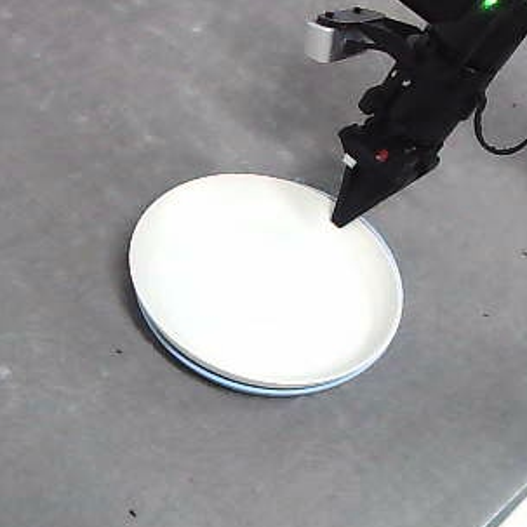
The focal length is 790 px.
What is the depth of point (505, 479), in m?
0.54
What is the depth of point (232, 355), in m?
0.55
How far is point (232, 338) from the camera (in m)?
0.56
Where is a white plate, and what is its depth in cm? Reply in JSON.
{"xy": [277, 298], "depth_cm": 58.4}
